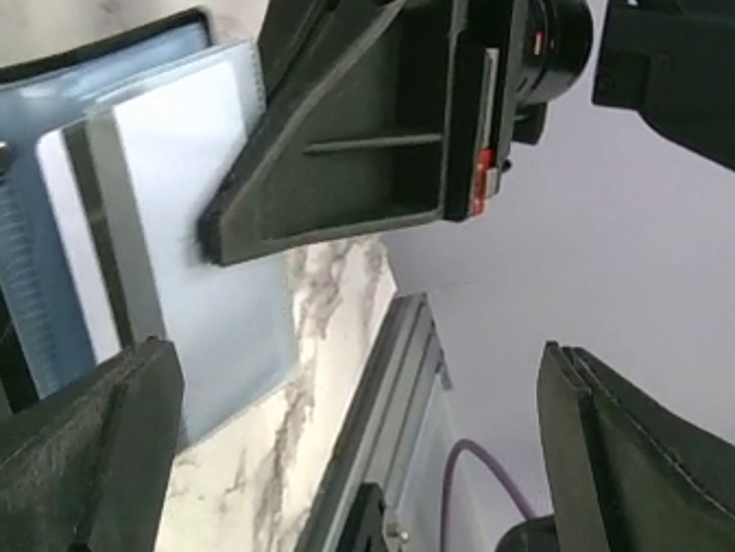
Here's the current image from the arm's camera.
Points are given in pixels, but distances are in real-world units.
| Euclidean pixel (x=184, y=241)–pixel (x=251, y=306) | 31mm |
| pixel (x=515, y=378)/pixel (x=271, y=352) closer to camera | pixel (x=271, y=352) |
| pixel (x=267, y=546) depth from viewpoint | 390mm |
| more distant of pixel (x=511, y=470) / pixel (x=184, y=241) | pixel (x=511, y=470) |
